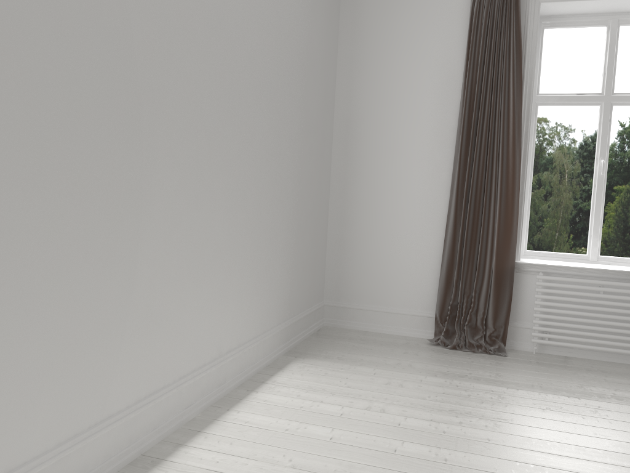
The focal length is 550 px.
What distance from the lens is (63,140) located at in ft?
5.56

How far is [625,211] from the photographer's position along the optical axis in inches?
167

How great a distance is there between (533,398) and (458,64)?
2.52 meters

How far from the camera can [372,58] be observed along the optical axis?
174 inches

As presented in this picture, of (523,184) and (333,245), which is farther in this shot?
(333,245)

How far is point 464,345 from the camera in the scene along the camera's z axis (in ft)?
13.4

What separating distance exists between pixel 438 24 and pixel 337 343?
2.58 metres

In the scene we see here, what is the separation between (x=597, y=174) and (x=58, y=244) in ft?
13.1

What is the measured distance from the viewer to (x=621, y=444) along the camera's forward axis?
8.32ft

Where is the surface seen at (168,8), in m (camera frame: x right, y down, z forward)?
(-0.58, -0.91, 2.18)

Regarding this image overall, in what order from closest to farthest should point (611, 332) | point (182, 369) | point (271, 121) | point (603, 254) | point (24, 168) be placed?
1. point (24, 168)
2. point (182, 369)
3. point (271, 121)
4. point (611, 332)
5. point (603, 254)

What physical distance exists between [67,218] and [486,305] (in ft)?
10.5

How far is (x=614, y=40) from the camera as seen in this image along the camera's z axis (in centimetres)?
418

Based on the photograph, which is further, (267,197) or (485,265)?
(485,265)

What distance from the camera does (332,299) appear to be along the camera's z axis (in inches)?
182

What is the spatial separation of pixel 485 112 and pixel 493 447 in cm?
254

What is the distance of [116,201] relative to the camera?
1959 millimetres

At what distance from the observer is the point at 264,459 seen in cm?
219

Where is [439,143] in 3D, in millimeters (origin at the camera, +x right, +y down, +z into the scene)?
(981, -729, 4295)

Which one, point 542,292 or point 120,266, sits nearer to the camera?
point 120,266

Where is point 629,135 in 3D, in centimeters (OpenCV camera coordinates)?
(243, -78, 421)

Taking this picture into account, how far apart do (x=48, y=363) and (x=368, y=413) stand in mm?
1590

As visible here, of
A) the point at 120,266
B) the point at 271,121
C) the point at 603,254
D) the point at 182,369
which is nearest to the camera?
the point at 120,266
